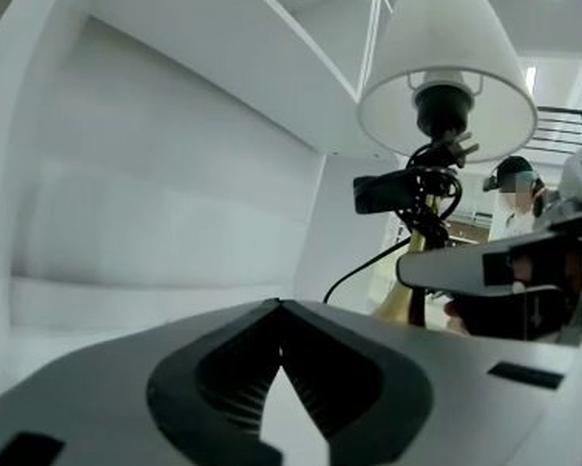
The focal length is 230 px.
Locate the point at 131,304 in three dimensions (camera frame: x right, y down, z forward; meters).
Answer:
(-0.297, 0.149, 0.394)

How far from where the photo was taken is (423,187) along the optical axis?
16.7 cm

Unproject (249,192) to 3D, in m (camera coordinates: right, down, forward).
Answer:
(-0.101, -0.097, 0.550)

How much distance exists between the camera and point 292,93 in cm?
36.8

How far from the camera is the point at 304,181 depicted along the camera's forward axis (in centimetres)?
69.5

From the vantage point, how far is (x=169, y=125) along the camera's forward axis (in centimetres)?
36.6

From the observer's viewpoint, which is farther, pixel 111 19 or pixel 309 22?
pixel 309 22

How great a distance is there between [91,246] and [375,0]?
2.402 feet

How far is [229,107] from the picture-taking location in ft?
1.450

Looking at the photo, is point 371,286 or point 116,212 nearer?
point 116,212

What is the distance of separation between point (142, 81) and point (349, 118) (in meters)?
0.396

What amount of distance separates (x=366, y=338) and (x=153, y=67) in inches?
18.87

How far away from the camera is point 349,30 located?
34.9cm

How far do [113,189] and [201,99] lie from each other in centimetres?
24.1

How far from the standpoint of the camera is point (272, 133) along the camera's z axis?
0.553m

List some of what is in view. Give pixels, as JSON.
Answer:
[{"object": "lamp", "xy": [442, 57]}]

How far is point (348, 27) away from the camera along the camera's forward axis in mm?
350

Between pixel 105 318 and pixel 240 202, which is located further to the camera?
pixel 240 202
